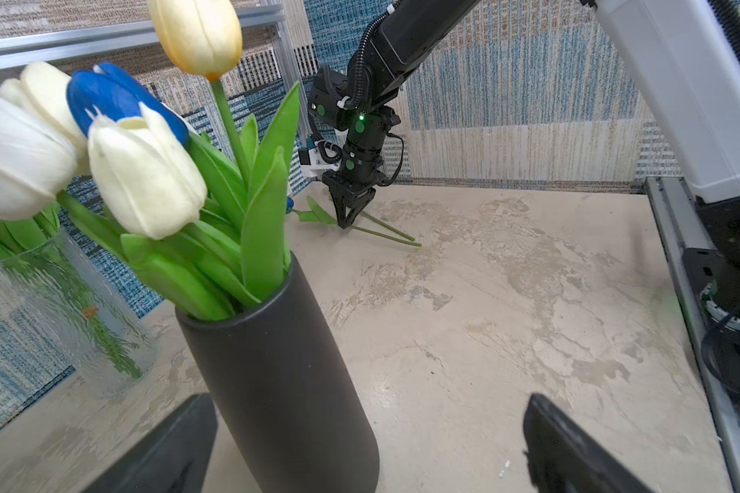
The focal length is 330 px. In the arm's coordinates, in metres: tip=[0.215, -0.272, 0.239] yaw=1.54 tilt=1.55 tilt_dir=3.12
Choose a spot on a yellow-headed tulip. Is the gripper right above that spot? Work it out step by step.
Yellow-headed tulip: pixel (193, 15)
Spot straight below the gripper: below the image
Offset right in the image ~ -0.040 m
Offset up in the image ~ 0.083 m
Image right, in the arm's axes = (cos(yaw), sin(yaw)) = (cos(1.54), sin(1.54)) = (0.031, 1.000)
Image up, in the arm's axes = (-sin(yaw), cos(yaw)) = (-1.000, 0.031)
Move = offset right * image right + offset up * image up = -0.040 * (0.031, 1.000) + 0.083 * (-1.000, 0.031) = (-0.084, -0.037) m
Target = tip + move = (0.215, -0.272) + (-0.084, -0.037) = (0.131, -0.309) m
Length of the move = sqrt((-0.084)**2 + (-0.037)**2) = 0.092 m
Lined up (within 0.02 m)? 0.092 >= 0.02, so no
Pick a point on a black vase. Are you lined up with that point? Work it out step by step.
Black vase: pixel (272, 365)
Spot straight below the gripper: below the image
Offset right in the image ~ -0.061 m
Offset up in the image ~ 0.065 m
Image right, in the arm's axes = (cos(yaw), sin(yaw)) = (cos(1.54), sin(1.54)) = (0.031, 1.000)
Image up, in the arm's axes = (-sin(yaw), cos(yaw)) = (-1.000, 0.031)
Move = offset right * image right + offset up * image up = -0.061 * (0.031, 1.000) + 0.065 * (-1.000, 0.031) = (-0.067, -0.059) m
Target = tip + move = (0.215, -0.272) + (-0.067, -0.059) = (0.148, -0.331) m
Length of the move = sqrt((-0.067)**2 + (-0.059)**2) = 0.089 m
Lined up (within 0.02 m)? 0.089 >= 0.02, so no
